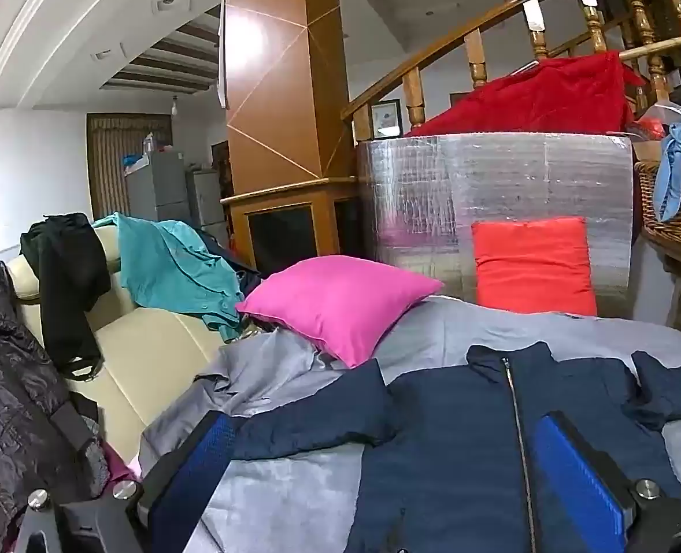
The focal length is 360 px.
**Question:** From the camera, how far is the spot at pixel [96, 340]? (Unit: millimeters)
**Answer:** approx. 640 mm

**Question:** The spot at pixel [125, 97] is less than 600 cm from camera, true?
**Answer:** yes

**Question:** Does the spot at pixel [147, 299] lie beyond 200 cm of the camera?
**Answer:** no

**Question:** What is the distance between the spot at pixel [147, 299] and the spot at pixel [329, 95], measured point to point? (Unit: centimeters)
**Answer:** approx. 91.8 cm

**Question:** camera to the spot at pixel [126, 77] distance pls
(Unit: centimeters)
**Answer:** approx. 308.1 cm

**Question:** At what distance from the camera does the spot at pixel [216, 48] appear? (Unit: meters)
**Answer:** approx. 3.249 m

